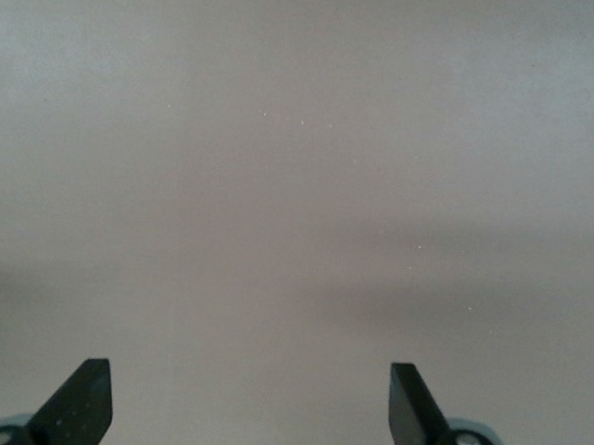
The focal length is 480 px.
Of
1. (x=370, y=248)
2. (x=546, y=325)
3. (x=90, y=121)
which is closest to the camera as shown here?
(x=90, y=121)

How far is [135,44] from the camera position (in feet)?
1.602

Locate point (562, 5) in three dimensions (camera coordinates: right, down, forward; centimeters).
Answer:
(29.2, -23.9, 51.3)

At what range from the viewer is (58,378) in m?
0.559

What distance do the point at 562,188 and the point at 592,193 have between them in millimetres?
37

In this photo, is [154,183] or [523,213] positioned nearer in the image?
[154,183]

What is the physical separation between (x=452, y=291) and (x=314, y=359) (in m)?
0.183

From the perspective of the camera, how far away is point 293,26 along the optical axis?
0.497 metres

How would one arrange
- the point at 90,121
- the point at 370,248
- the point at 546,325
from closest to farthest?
the point at 90,121, the point at 370,248, the point at 546,325

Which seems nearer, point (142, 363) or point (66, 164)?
point (66, 164)

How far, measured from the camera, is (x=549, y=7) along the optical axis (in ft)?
1.681

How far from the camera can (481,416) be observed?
0.608 m

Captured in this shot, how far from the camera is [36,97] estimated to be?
0.492 m

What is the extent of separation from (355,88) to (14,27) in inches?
14.40

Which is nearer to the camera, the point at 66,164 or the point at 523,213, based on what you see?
the point at 66,164

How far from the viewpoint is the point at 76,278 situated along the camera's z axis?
1.760 ft

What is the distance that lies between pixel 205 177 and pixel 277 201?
8.5 centimetres

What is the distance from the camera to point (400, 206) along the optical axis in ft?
1.792

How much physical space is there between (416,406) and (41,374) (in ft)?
1.842

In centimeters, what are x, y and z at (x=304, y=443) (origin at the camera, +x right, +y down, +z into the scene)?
(1.0, 27.3, 59.9)

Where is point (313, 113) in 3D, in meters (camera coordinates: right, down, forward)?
(0.018, -0.120, 0.517)

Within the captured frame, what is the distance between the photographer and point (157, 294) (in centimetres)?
54.7

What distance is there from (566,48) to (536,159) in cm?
12.7
